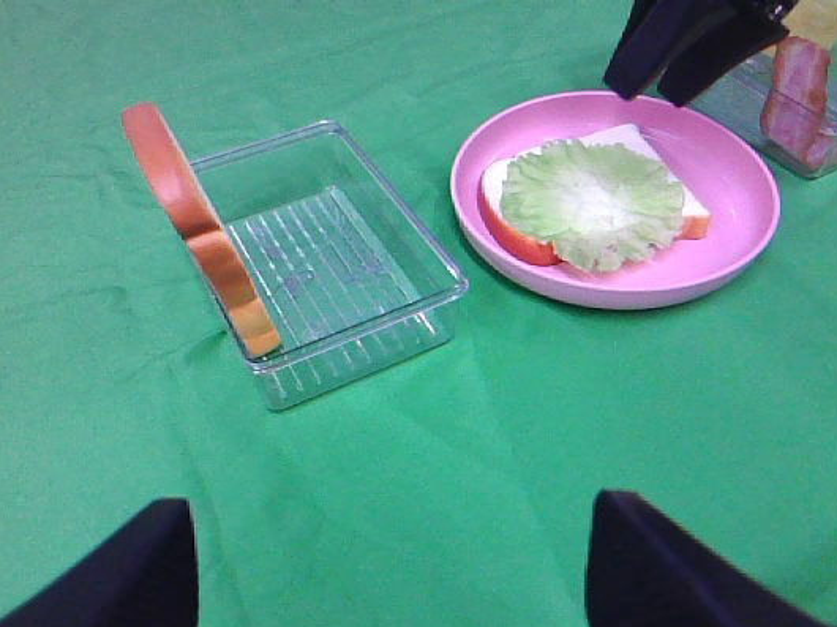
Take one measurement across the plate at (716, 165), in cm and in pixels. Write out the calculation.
Actual size ≈ 20.6 cm
Opposite edges: (452, 177), (776, 225)
Apparent size = √((776 - 452)² + (225 - 177)²) = 328 px
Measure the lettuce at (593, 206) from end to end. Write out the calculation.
Actual size ≈ 11.3 cm
Opposite edges: (503, 200), (681, 213)
Apparent size = √((681 - 503)² + (213 - 200)²) = 178 px
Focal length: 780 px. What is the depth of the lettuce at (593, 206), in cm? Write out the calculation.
Depth = focal length × actual size / apparent size = 780 × 11.3 / 178 = 49.5 cm
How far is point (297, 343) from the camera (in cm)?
47.5
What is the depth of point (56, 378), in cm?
46.8
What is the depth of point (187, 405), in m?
0.45
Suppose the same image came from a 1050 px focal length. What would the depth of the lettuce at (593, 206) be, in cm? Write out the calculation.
Depth = focal length × actual size / apparent size = 1050 × 11.3 / 178 = 66.7 cm
